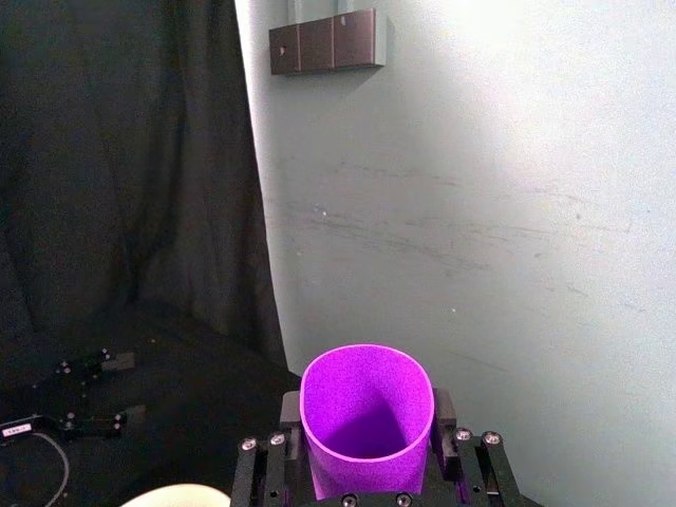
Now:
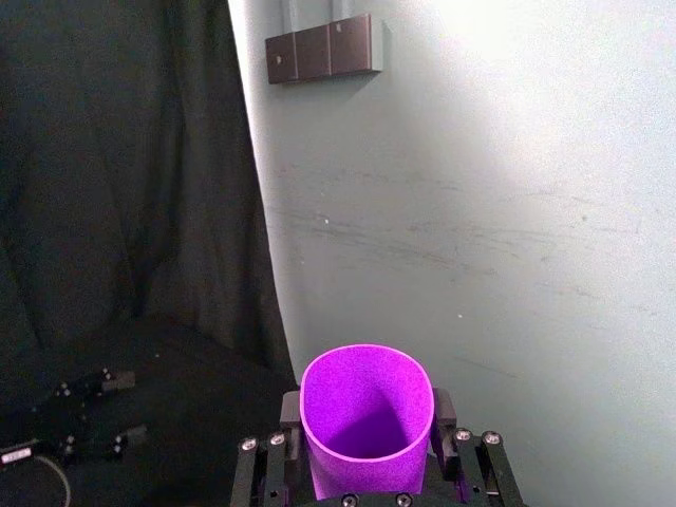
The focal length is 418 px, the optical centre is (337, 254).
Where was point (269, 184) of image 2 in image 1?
[268, 175]
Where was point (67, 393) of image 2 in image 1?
[67, 371]
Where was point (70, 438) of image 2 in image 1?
[70, 415]
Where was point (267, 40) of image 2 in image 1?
[271, 31]
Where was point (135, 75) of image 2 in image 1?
[138, 61]
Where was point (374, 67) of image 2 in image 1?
[377, 61]
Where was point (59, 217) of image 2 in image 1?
[58, 200]
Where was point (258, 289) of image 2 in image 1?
[254, 279]
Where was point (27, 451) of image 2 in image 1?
[28, 426]
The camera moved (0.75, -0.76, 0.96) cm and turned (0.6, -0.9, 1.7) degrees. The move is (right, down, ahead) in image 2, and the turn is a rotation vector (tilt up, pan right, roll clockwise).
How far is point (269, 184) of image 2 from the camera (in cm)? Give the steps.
Same point in image 1: (268, 175)
Lens distortion: small
With the camera's turn undone = (268, 175) rotated by (-0.6, 0.9, -1.7) degrees = (273, 182)
Shift in x = 273 - 269 = 4 px, too small to triangulate
Estimated depth ~ 101.0 cm
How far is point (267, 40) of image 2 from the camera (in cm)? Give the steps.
Same point in image 1: (271, 31)
Lens distortion: small
With the camera's turn undone = (271, 31) rotated by (-0.6, 0.9, -1.7) degrees = (272, 39)
Shift in x = 272 - 267 = 5 px, too small to triangulate
Estimated depth ~ 85.3 cm
